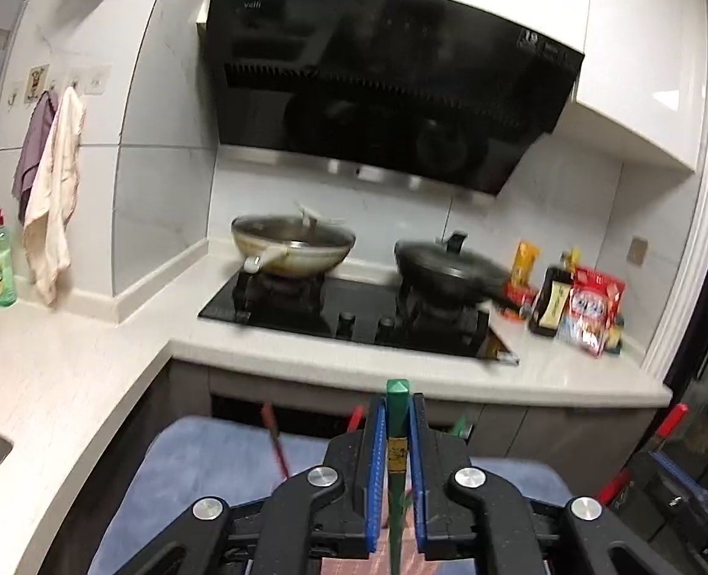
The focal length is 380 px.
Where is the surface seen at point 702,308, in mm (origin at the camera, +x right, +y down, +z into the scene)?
(995, 47, 732)

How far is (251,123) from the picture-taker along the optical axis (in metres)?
0.987

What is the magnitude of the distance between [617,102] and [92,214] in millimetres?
1235

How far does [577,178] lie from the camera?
1158mm

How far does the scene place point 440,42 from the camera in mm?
693

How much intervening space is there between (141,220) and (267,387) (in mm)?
460

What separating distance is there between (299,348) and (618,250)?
118.5 cm

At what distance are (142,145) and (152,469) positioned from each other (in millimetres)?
609

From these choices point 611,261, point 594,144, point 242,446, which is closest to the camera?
point 242,446

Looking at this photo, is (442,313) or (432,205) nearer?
(442,313)

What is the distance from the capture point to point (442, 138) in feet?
3.229

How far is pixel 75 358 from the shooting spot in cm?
52.8

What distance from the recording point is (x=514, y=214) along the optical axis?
120.4 centimetres

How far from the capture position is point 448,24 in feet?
2.171

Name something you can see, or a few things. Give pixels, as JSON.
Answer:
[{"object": "white stone countertop", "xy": [60, 362]}, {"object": "long green chopstick", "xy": [396, 496]}, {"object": "black gas hob", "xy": [335, 307]}]

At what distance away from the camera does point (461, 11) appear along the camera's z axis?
2.089 feet

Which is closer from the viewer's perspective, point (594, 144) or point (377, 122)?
point (377, 122)

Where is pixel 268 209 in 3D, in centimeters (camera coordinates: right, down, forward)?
(-28.3, -25.5, 119.2)
